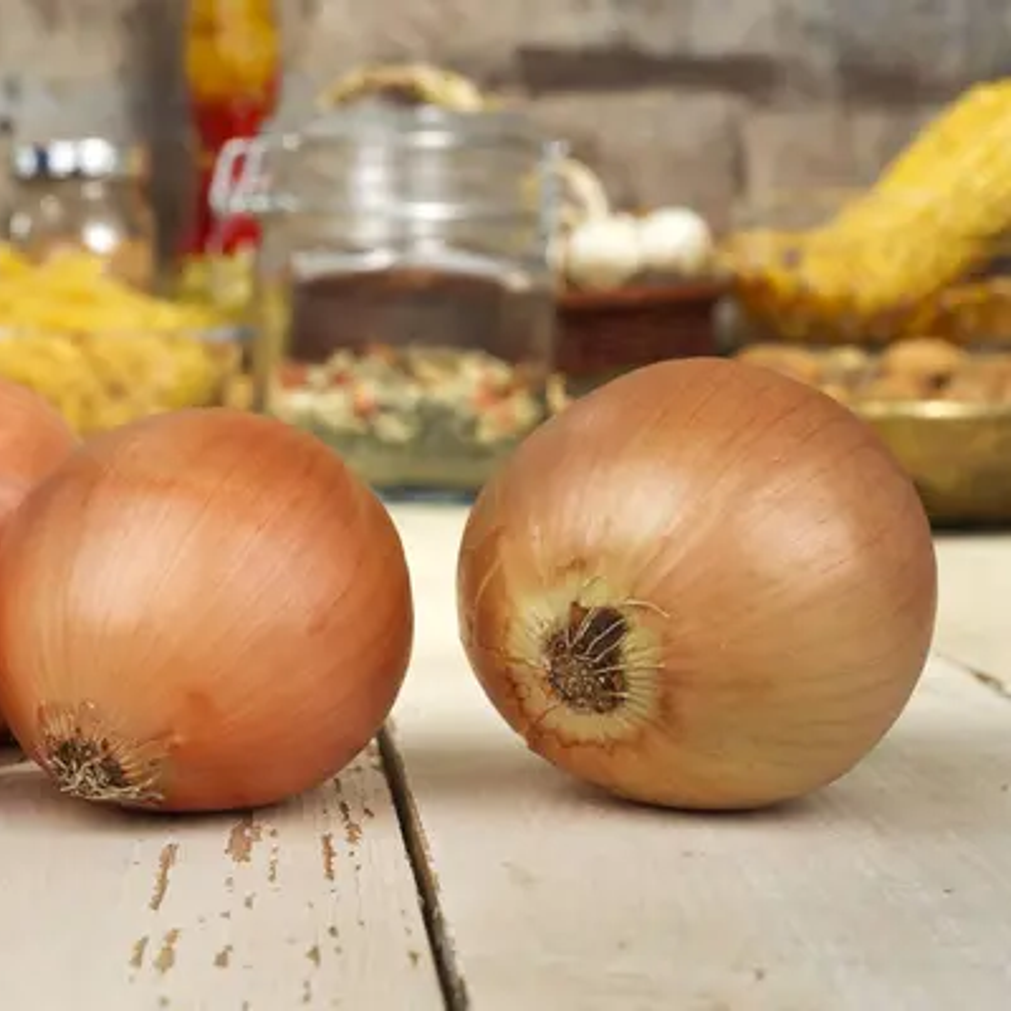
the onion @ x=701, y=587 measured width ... 9.3 cm
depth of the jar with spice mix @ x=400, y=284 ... 99.6 cm
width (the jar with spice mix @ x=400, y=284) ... 10.2 cm
